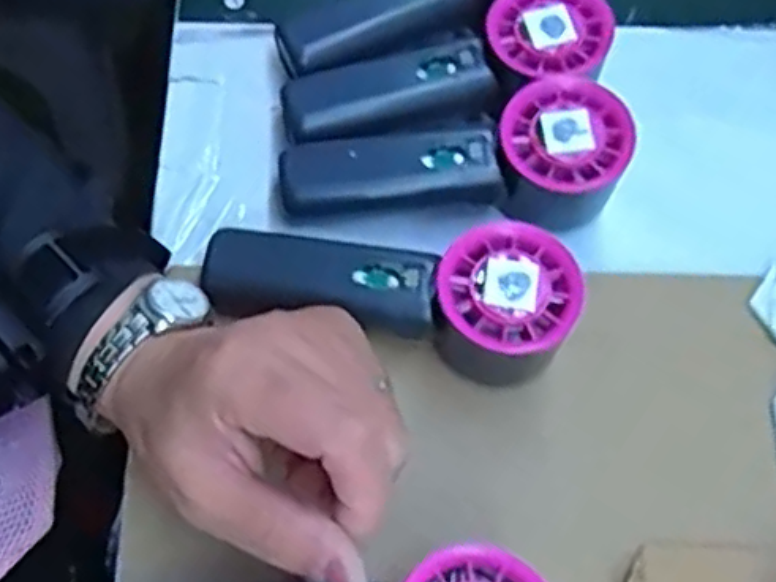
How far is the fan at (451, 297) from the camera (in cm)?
39.1
